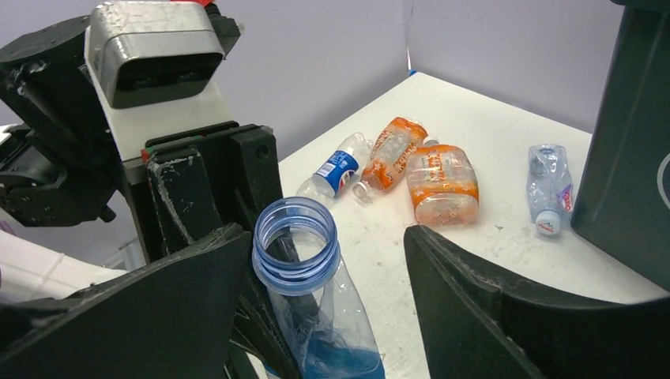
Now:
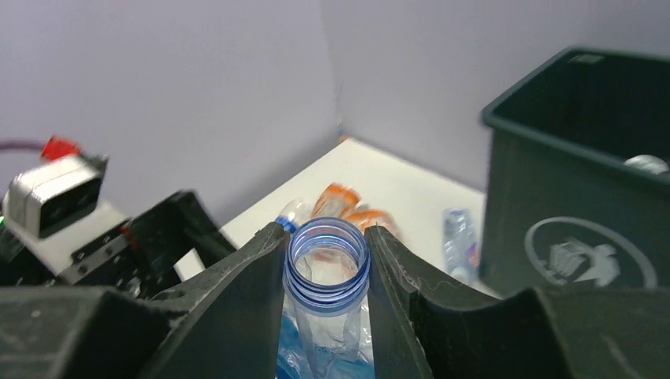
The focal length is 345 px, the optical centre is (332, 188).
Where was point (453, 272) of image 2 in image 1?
[538, 217]
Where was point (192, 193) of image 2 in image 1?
moved
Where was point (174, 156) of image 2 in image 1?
[229, 85]
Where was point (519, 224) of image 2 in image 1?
[647, 151]
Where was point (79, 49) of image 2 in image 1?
out of view
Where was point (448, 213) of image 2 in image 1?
[536, 151]
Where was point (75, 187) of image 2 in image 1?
moved
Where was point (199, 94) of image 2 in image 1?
[253, 14]
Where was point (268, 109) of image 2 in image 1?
[328, 35]
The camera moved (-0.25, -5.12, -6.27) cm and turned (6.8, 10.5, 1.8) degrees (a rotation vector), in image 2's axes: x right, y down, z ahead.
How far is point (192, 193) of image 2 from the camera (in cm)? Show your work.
Same point in image 1: it moved, so can't triangulate
Depth ≈ 29.4 cm
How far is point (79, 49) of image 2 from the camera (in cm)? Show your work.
Same point in image 1: out of view, so can't triangulate
Depth ≈ 53.1 cm
